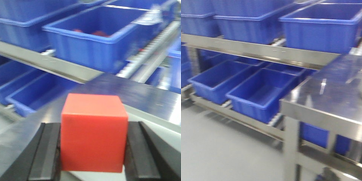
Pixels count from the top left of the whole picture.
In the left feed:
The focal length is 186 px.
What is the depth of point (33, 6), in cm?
88.9
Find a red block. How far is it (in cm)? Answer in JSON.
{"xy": [93, 124], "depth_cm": 9.7}
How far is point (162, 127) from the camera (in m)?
0.442
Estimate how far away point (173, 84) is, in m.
0.624
